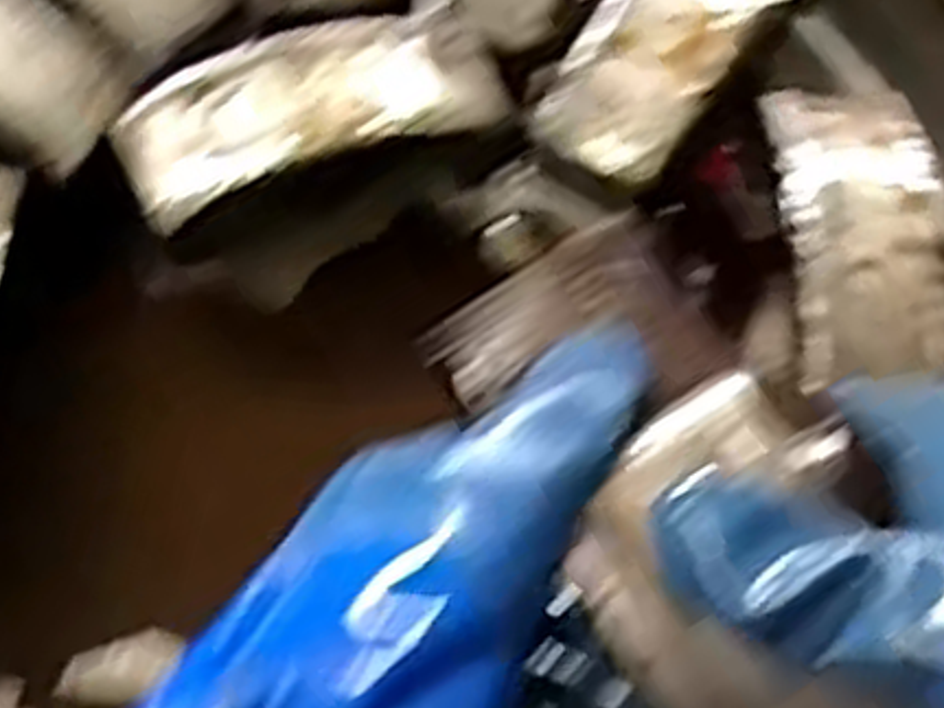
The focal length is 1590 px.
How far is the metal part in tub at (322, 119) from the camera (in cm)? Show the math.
Opposite edges: (123, 172), (482, 50)
True size ≈ 15.8 cm
Size in pixels = √((482 - 123)² + (172 - 50)²) = 379 px
Depth = focal length · true size / size in pixels = 1590 · 15.8 / 379 = 66.3 cm
